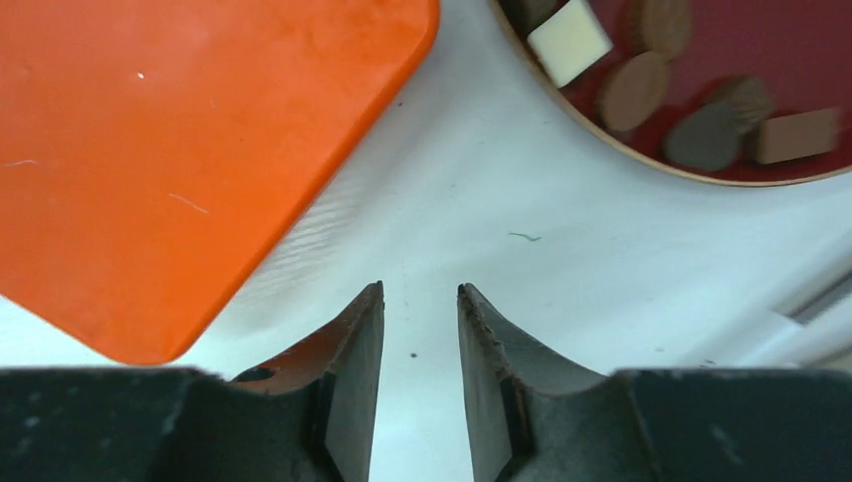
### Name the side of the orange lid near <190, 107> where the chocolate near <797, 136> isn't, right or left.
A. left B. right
A

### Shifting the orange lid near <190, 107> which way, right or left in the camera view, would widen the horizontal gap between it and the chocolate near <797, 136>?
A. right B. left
B

